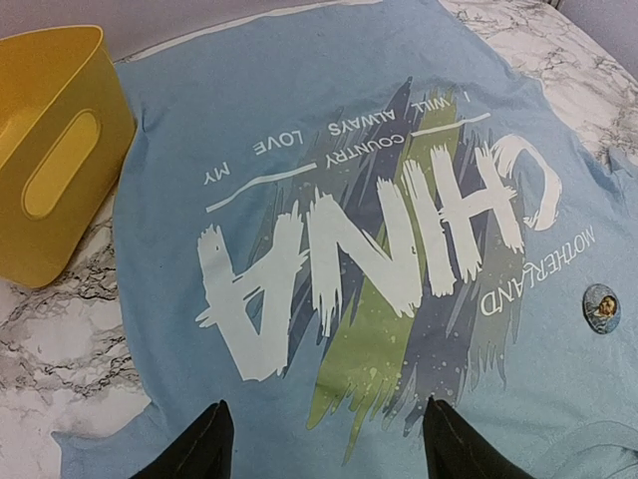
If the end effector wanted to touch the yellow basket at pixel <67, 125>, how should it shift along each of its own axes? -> left 17.1 cm; up 9.0 cm; forward 12.1 cm
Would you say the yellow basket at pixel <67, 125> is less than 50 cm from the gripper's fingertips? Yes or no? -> yes
